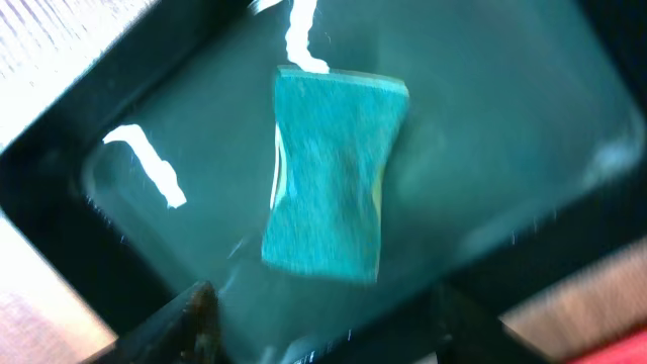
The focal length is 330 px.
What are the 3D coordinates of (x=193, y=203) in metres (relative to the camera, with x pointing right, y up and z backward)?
(-0.074, -0.012, -0.184)

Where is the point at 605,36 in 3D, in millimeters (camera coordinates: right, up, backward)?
(127, 66, -147)

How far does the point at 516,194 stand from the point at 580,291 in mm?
69

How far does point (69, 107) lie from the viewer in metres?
0.159

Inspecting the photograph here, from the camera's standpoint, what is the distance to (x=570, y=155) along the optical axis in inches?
6.41

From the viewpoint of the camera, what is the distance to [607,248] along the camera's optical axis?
150 millimetres

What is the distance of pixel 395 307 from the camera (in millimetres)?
188

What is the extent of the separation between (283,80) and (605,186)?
0.166m

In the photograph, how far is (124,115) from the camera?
17.6cm

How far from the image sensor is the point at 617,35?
5.60 inches

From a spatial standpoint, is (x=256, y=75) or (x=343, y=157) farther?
(x=256, y=75)

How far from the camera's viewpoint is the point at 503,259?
0.173 m

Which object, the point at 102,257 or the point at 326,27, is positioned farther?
the point at 102,257

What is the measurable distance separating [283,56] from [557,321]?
0.208 m

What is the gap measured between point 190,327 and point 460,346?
2.52 inches

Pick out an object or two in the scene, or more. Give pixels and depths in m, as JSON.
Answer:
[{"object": "sponge", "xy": [334, 172], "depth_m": 0.145}, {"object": "black tray", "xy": [61, 182], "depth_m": 0.181}]

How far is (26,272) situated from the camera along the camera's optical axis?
200 millimetres

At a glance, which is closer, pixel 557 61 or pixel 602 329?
pixel 557 61
